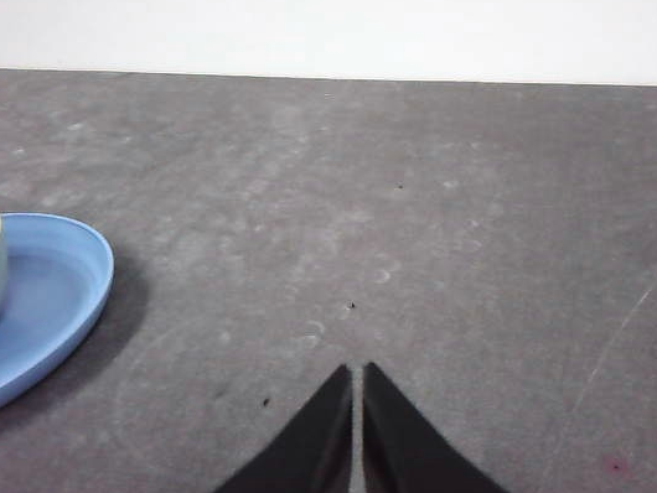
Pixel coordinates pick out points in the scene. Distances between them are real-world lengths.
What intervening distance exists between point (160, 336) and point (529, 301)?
21.7 centimetres

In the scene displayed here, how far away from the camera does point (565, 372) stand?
28.0cm

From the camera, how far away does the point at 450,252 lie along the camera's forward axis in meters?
0.379

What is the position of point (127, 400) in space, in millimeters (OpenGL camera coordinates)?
(-101, -77, -286)

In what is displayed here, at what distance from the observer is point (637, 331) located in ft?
0.986

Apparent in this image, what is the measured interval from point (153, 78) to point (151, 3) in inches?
3.76

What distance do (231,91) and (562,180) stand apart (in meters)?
0.431

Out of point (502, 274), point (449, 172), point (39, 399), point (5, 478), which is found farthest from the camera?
point (449, 172)

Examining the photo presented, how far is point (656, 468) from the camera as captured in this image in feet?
0.757

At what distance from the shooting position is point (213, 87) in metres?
0.734

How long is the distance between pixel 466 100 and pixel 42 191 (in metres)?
0.445

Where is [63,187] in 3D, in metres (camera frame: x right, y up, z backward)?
(-0.231, 0.052, -0.503)

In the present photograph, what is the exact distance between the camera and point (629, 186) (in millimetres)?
439

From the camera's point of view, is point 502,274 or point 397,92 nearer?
point 502,274

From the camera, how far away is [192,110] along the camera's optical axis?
2.168 ft

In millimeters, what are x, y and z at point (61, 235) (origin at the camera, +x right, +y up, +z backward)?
(-182, 7, -393)

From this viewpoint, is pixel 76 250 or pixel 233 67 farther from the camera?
pixel 233 67

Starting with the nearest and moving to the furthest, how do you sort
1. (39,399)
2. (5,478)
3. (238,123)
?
1. (5,478)
2. (39,399)
3. (238,123)

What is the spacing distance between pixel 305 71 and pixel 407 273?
46.6cm

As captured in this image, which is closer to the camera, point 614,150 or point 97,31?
point 614,150

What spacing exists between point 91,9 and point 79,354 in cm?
62.3

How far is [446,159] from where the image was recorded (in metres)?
0.505

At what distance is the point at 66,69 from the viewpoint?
840mm
